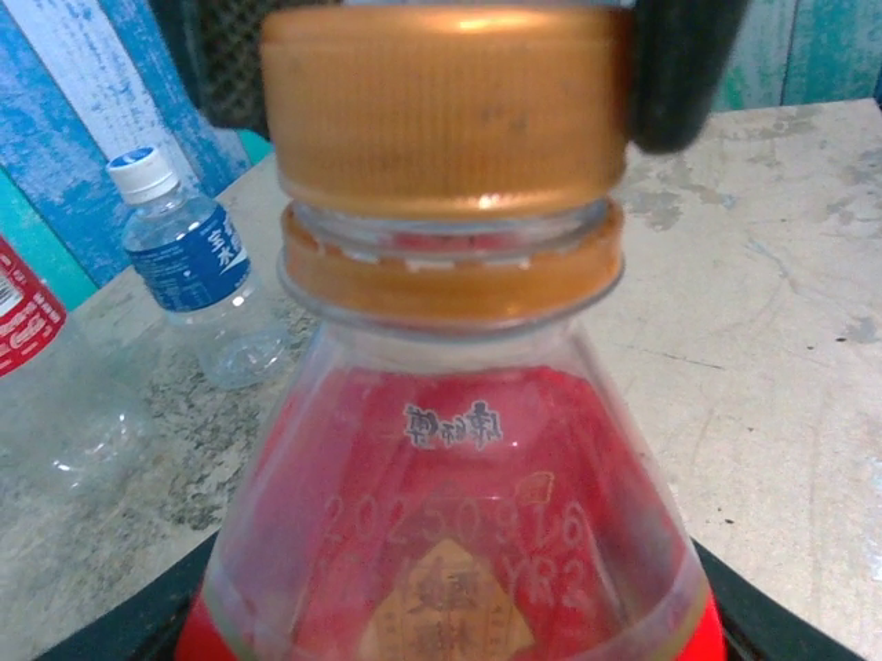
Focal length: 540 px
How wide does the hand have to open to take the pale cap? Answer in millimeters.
The real width of the pale cap is roughly 31 millimetres.

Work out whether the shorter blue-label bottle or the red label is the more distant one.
Seen from the camera, of the shorter blue-label bottle and the red label the further one is the shorter blue-label bottle.

